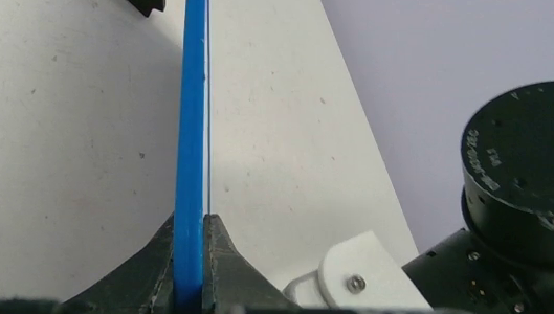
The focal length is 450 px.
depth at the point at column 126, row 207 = 282 mm
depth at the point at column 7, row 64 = 245 mm
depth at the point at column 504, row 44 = 765 mm
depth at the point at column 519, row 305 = 205 mm
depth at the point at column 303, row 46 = 688 mm
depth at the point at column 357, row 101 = 817 mm
